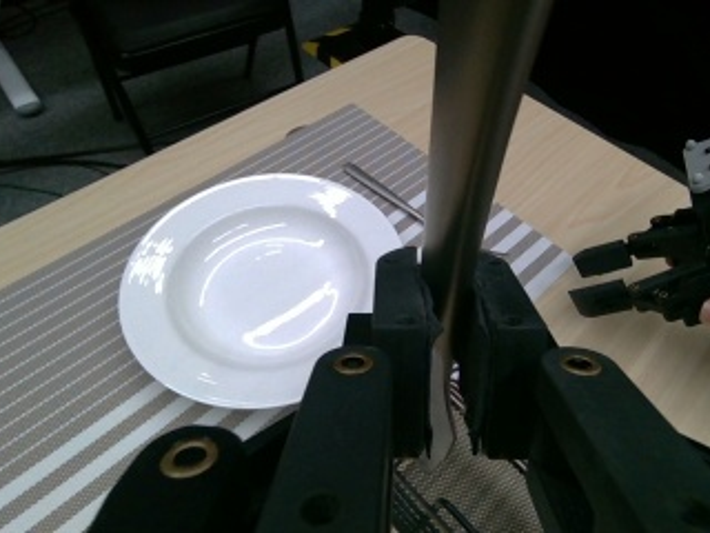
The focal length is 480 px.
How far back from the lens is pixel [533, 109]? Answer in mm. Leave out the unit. 544
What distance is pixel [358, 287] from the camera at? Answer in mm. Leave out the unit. 382
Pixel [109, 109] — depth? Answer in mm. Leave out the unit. 1539
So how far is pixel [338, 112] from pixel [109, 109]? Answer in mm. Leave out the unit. 1274
